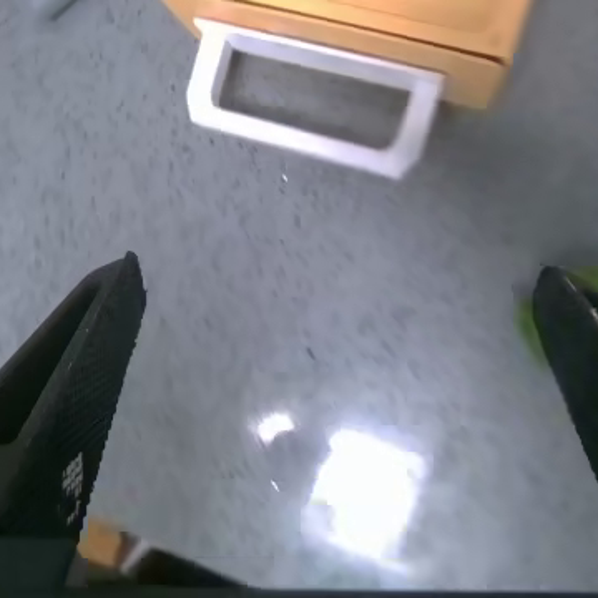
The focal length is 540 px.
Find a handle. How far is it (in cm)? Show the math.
Position in the image: (387, 160)
Endpoints: (193, 71), (428, 128)
Apparent size = √((428 − 193)² + (128 − 71)²) = 242 px
Actual size ≈ 14.5 cm
Distance from the camera = focal length × actual size ÷ apparent size = 540 × 14.5 ÷ 242 = 32.4 cm
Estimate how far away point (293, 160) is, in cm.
35.8
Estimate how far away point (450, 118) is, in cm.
33.7
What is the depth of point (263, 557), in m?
0.371
